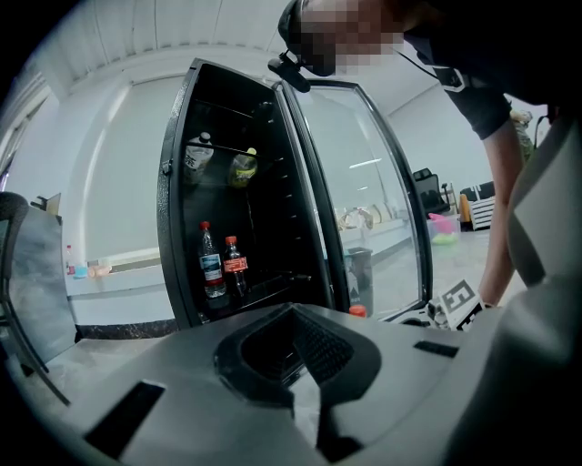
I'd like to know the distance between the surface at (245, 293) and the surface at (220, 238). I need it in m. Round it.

The distance is about 0.27 meters.

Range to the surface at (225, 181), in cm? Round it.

Roughly 55 centimeters.

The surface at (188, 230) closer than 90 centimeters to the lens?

yep

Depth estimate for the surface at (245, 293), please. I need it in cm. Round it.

Close to 34 centimeters.

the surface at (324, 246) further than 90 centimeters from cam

nope

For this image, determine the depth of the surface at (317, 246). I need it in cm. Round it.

I'd say 40 centimeters.

